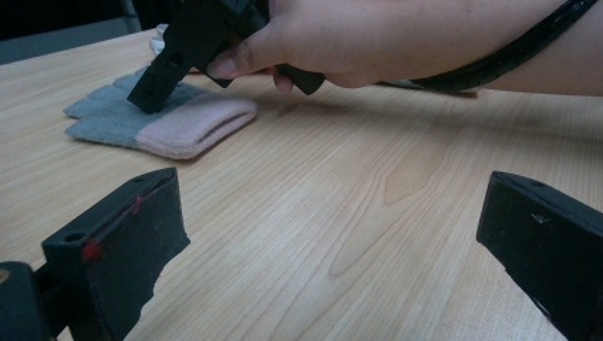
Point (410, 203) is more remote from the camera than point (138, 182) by 9.9 cm.
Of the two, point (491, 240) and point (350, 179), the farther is point (350, 179).
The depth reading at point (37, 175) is 20.4 cm.
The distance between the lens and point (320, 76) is 24.5 cm.
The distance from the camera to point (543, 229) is 7.1 cm.
